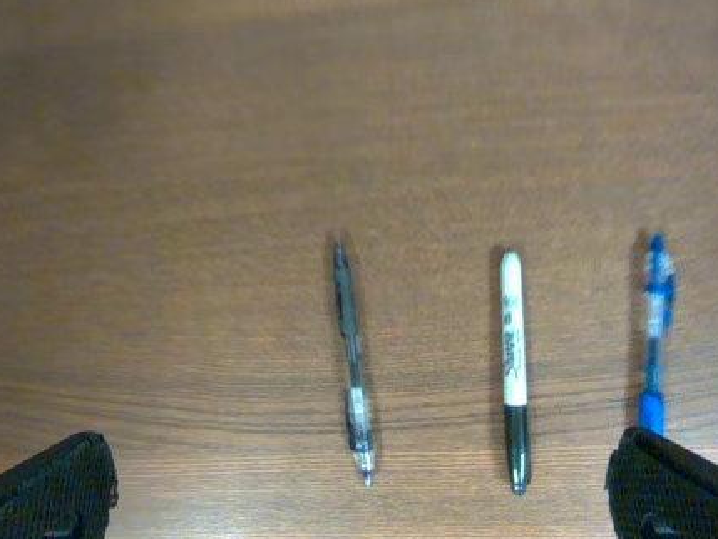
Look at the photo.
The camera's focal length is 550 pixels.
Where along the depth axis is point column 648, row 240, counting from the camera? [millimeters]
Somewhere near 310mm.
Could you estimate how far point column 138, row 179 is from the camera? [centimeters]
35.7cm.
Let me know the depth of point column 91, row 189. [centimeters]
About 36.1cm.
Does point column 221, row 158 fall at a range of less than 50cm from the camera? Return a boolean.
true
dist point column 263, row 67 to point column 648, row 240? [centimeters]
Approximately 25.8cm.
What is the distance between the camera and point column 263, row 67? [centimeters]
I'd say 34.9cm.
